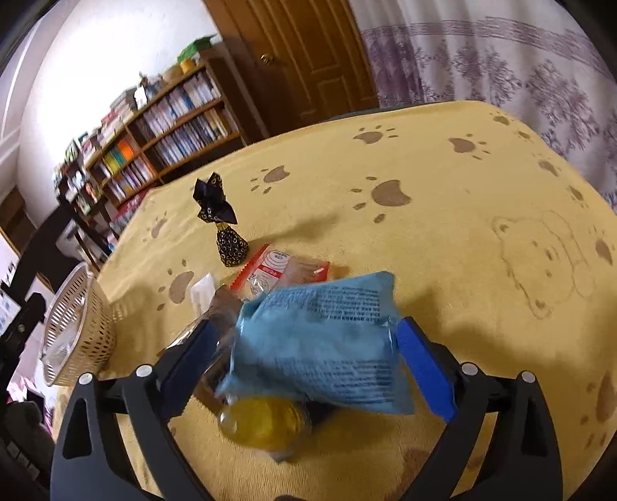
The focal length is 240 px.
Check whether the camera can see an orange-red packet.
yes
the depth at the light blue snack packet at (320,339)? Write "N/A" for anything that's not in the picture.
4.2 inches
